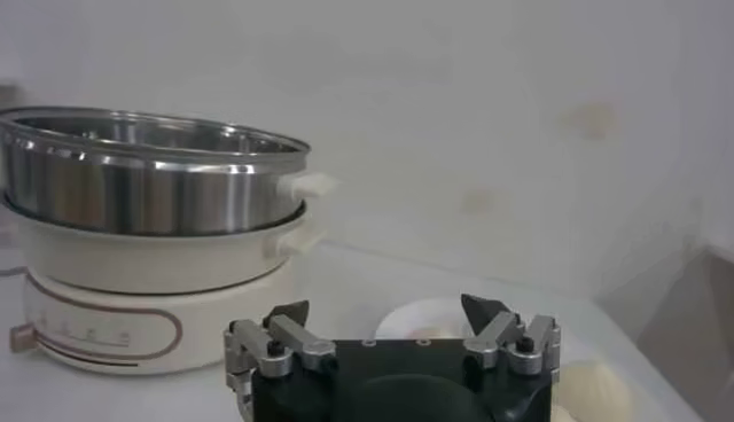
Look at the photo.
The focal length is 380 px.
The estimated depth of the spot at (20, 323) from the camera is 39.2 centimeters.
The estimated depth of the spot at (236, 195) from the camera is 33.7 centimeters.
The estimated depth of the spot at (499, 383) from the camera is 13.9 centimeters.
The estimated depth of the spot at (33, 40) from the camera is 79.1 centimeters.
The estimated depth of the spot at (651, 24) from the camera is 58.5 centimeters.
